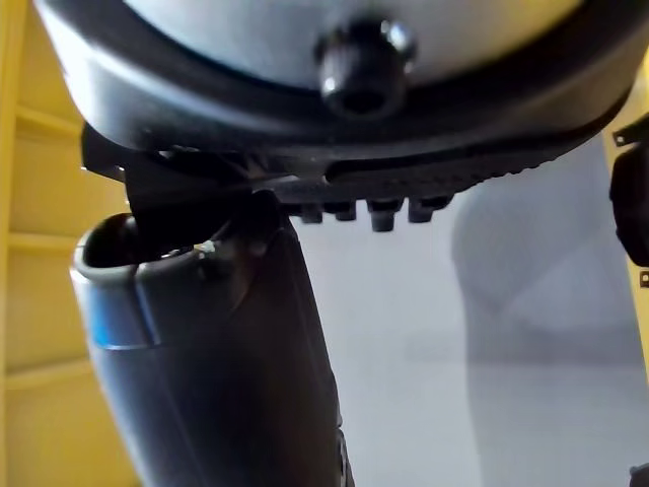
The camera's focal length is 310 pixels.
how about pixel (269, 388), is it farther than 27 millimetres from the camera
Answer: yes
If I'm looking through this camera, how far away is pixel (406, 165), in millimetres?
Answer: ~71 millimetres
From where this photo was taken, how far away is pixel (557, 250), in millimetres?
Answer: ~176 millimetres
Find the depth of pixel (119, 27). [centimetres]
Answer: ~4.7 centimetres
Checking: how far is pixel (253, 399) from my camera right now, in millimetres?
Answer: ~63 millimetres
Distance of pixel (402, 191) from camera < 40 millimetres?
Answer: no
